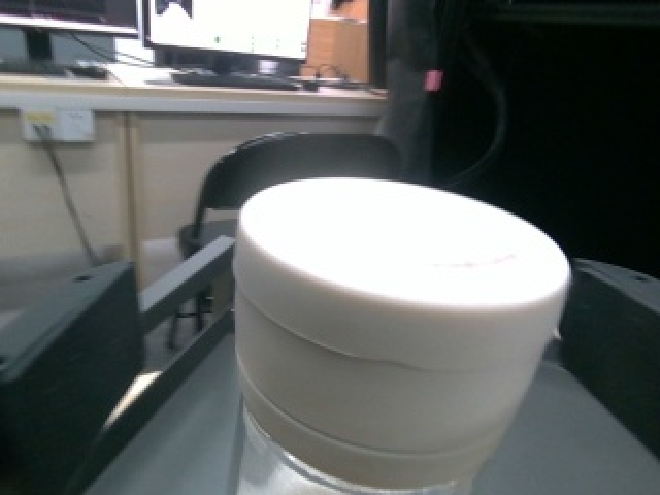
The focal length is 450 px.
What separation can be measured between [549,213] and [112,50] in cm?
164.3

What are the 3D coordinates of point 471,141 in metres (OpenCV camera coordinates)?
(0.472, -0.357, 1.532)

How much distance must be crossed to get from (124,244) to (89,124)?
0.41m

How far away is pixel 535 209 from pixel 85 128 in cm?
138.6

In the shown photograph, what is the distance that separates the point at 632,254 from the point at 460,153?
1.931 ft

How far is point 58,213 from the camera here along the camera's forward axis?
1.34 m

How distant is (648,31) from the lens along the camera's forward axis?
116.1 centimetres

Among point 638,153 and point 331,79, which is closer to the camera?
point 638,153

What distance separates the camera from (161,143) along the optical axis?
1418 mm

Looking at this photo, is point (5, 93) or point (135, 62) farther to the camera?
point (135, 62)

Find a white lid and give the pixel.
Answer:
[399,310]

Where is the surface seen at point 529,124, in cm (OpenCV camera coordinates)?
(61.3, -38.0, 141.7)

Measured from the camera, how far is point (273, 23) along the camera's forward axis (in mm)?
1723

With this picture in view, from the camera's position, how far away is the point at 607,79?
1.25 m

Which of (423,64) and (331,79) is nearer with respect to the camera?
(423,64)

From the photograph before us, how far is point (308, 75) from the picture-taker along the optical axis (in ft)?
6.70

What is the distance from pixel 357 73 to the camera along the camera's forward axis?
6.629ft

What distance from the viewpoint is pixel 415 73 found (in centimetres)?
143.1
